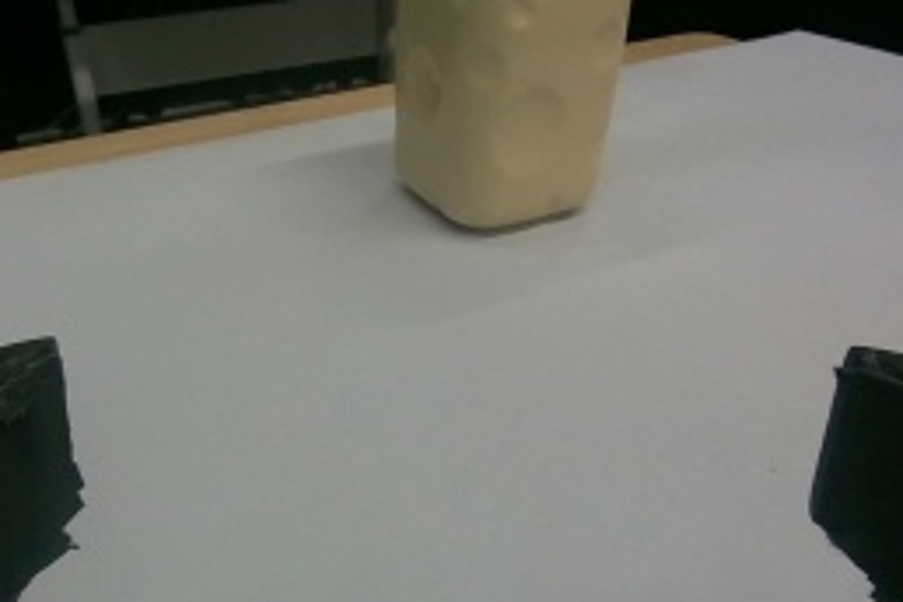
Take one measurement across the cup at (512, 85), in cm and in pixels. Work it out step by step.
Real span ~ 10.2 cm
Edges: (392, 74), (615, 96)
Span in pixels = sqrt((615 - 392)**2 + (96 - 74)**2) = 224 px
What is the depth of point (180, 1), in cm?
172.5
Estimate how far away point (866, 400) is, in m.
0.082
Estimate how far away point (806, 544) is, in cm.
21.0
